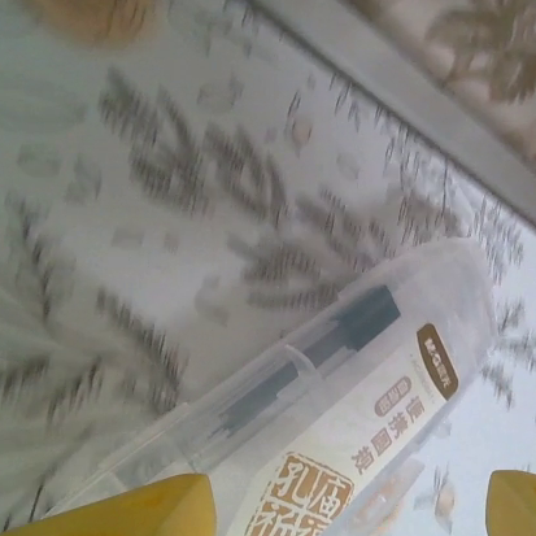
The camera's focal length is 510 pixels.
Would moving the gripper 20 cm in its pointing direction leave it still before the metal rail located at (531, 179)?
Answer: nope
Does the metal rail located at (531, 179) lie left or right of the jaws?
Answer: Pretty sure it's right.
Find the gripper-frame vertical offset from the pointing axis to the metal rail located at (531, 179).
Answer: You'd move 2.8 cm up.
